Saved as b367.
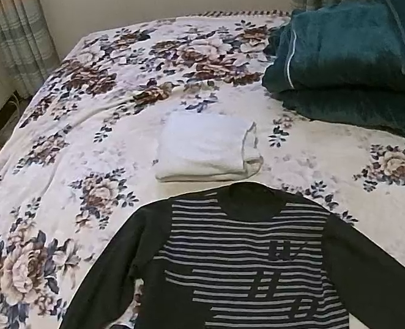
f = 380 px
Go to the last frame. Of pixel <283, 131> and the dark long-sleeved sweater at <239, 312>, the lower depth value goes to the dark long-sleeved sweater at <239, 312>.
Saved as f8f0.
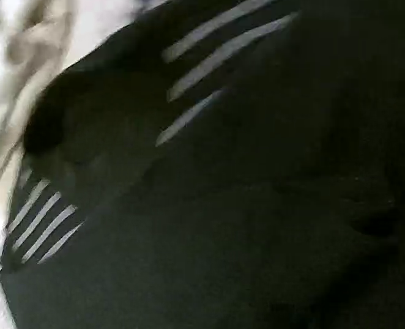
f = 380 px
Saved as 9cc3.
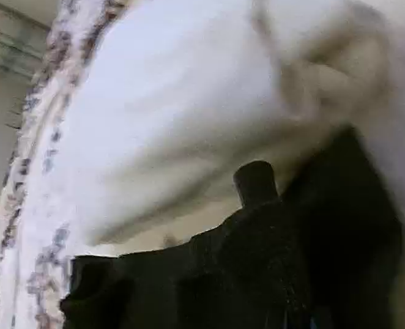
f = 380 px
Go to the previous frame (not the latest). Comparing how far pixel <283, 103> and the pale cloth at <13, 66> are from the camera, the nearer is pixel <283, 103>.
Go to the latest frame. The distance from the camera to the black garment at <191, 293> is 16.4 centimetres.
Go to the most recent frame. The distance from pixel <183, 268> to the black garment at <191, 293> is 1.4 centimetres.
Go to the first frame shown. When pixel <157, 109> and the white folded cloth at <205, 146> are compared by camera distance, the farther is pixel <157, 109>.
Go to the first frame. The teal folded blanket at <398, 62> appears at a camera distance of 89.2 centimetres.
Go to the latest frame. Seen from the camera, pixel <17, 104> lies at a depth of 183.5 centimetres.
